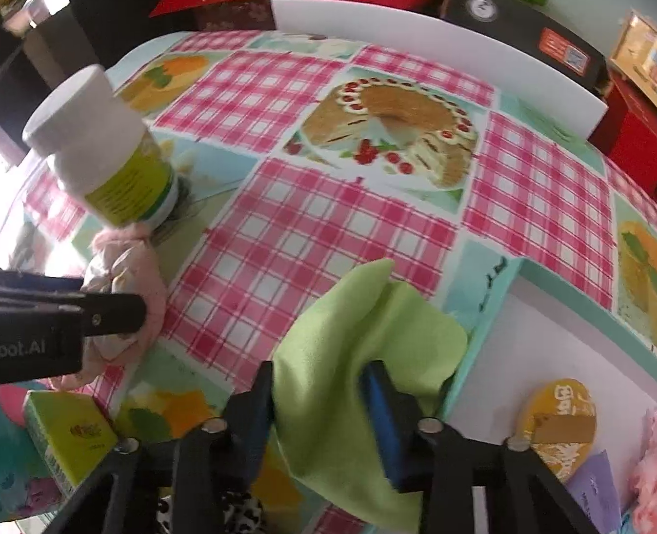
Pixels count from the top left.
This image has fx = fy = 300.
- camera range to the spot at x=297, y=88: 8 inches.
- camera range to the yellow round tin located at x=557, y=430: 3 inches.
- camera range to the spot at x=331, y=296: 5 inches.
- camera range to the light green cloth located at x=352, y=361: 4 inches.
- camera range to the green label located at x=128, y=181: 5 inches.
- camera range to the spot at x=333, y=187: 7 inches.
